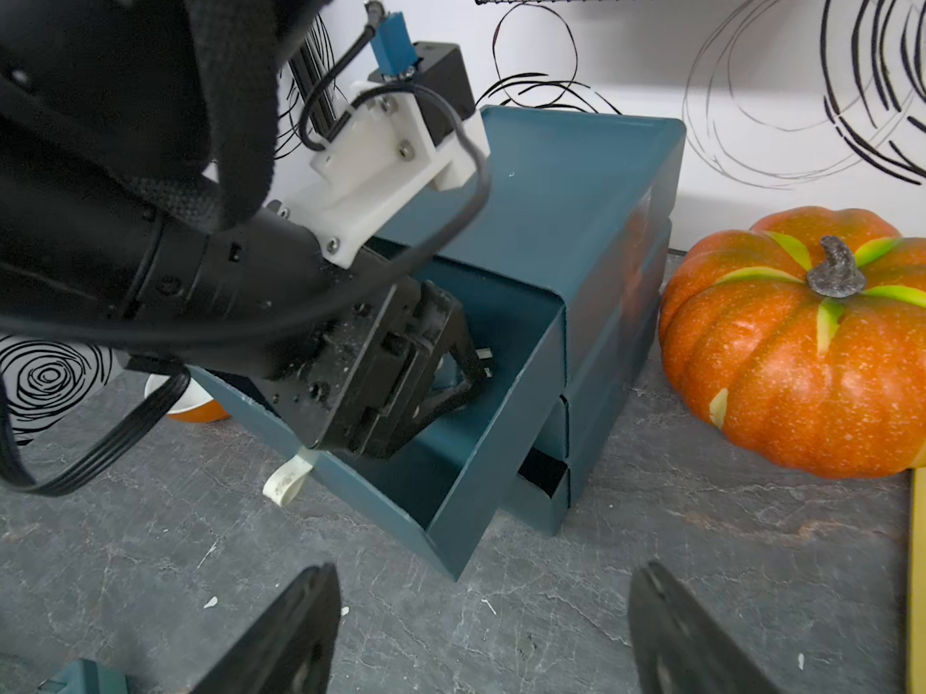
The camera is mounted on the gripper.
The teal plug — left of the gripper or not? Yes
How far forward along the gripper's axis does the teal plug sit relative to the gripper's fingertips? ~99 millimetres
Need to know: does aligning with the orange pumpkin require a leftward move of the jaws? No
